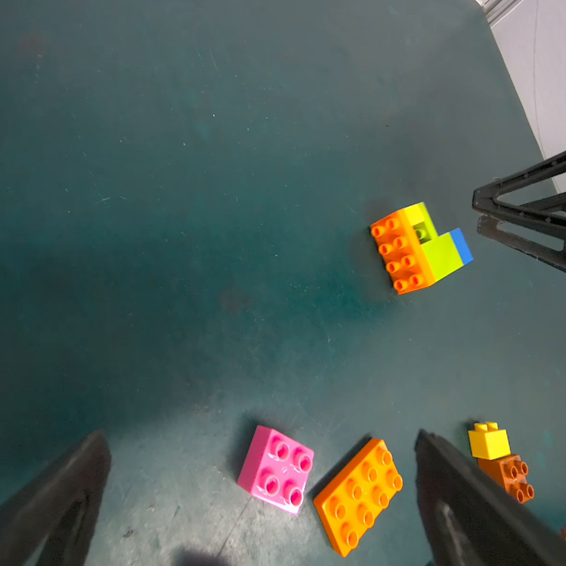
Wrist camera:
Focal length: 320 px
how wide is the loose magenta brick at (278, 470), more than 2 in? no
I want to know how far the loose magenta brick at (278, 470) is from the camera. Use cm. 17.0 cm
